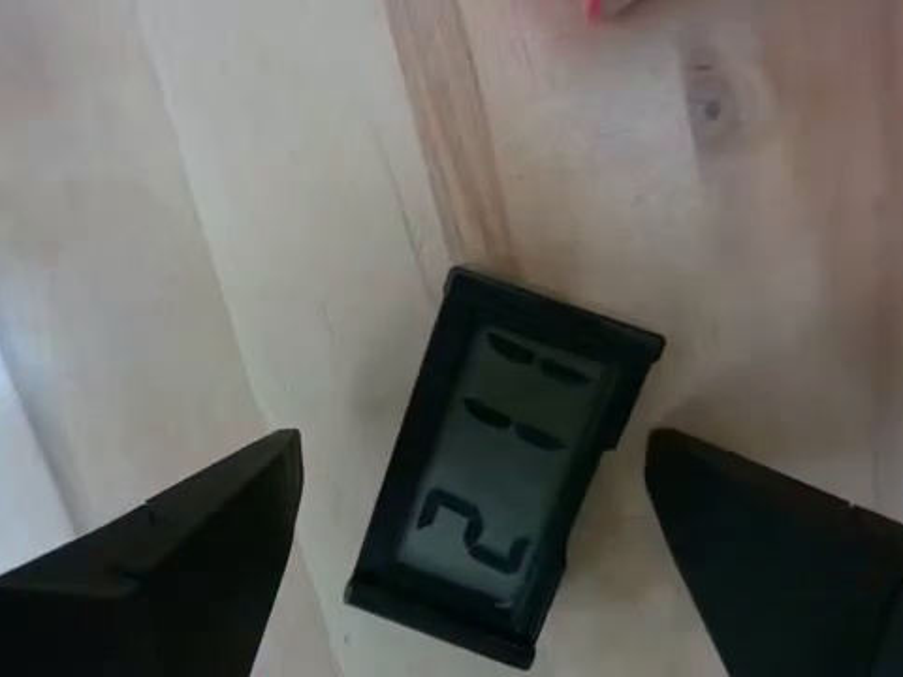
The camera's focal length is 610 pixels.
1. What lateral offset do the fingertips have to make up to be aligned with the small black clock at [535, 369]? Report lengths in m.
right by 0.006 meters
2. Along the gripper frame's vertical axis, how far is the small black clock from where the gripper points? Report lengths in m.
up by 0.021 meters
